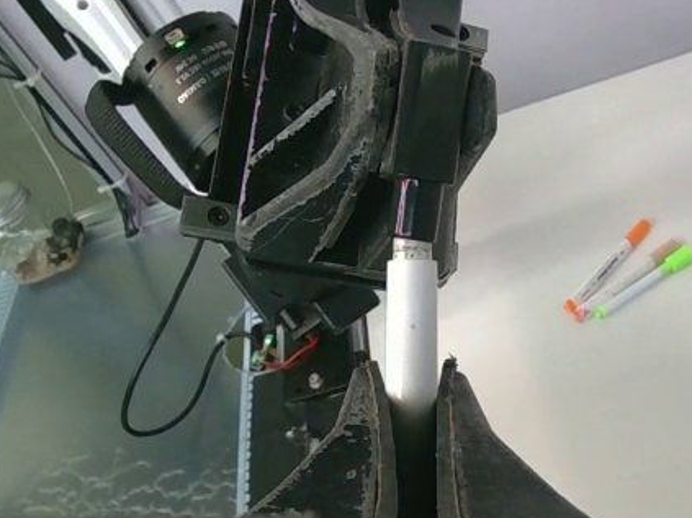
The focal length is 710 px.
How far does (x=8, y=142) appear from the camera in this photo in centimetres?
105.3

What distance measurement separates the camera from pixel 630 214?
67.3 cm

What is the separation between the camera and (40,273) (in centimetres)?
95.3

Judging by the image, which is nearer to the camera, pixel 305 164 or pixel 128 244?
pixel 305 164

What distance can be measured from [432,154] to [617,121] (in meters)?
0.72

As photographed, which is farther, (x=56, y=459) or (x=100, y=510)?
(x=56, y=459)

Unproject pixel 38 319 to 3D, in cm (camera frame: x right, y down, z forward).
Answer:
(-37.4, 7.6, 90.8)

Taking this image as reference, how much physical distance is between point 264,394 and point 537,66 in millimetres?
533

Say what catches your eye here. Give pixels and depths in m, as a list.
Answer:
- white-barrelled marker pen (411, 322): 0.120 m
- small dark plastic cap (422, 216): 0.122 m

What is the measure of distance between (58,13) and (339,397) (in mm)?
389

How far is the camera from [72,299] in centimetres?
91.0

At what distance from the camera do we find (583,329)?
1.990ft

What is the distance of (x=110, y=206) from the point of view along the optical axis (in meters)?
1.00

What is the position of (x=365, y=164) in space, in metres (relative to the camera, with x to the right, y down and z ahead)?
(0.004, -0.018, 0.134)

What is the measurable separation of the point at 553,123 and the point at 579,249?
203 mm

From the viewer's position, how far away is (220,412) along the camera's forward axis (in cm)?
69.5

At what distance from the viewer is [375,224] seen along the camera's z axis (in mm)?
164

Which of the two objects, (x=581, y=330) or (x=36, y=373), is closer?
(x=581, y=330)
